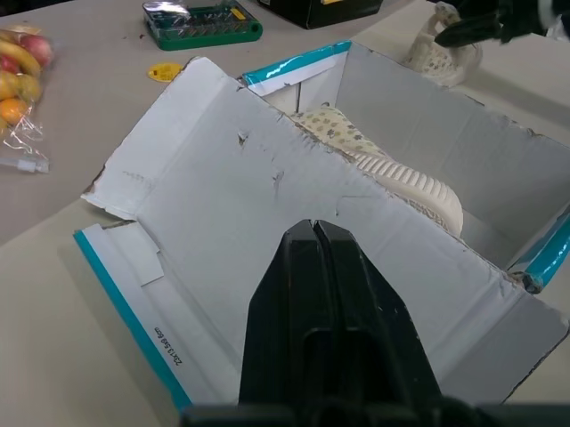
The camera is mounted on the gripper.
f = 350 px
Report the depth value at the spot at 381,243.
About 0.174 m.
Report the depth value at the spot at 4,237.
About 0.246 m.
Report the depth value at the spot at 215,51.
About 0.479 m.
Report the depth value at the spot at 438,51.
About 0.422 m.
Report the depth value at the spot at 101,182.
About 0.240 m.
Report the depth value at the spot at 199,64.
About 0.236 m.
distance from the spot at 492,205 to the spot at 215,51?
About 0.396 m.
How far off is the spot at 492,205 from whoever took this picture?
About 0.286 m.
